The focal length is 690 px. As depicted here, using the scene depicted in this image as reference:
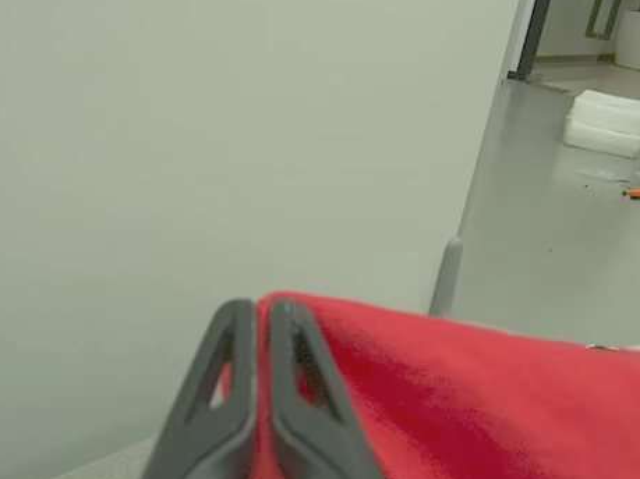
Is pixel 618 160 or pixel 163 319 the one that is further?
pixel 618 160

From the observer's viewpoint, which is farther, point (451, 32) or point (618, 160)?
point (618, 160)

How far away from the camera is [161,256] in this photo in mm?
727

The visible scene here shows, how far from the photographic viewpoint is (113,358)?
2.392 ft

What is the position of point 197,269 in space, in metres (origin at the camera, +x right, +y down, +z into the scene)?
(-0.141, 0.035, 0.775)

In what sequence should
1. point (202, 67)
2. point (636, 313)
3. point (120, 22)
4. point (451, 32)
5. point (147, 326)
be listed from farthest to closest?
point (636, 313), point (451, 32), point (147, 326), point (202, 67), point (120, 22)

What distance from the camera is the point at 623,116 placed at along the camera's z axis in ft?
10.250

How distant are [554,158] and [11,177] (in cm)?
283.9

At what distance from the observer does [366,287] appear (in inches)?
40.90

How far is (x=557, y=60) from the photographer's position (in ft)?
16.875

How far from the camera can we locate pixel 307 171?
853 mm

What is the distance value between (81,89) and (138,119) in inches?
2.68

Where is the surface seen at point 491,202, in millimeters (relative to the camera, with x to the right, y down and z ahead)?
(580, -121, 2416)

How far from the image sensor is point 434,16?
36.43 inches

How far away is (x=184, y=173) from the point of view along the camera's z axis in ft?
2.329

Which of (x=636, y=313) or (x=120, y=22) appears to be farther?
(x=636, y=313)

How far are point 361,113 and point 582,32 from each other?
4674mm

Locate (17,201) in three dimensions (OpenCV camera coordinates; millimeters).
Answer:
(-267, -35, 579)

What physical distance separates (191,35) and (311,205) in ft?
0.962

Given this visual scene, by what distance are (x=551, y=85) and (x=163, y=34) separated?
453.2 cm

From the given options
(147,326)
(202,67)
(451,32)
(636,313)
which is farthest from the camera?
(636,313)

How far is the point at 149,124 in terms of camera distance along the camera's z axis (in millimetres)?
656

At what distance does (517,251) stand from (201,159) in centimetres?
150.8
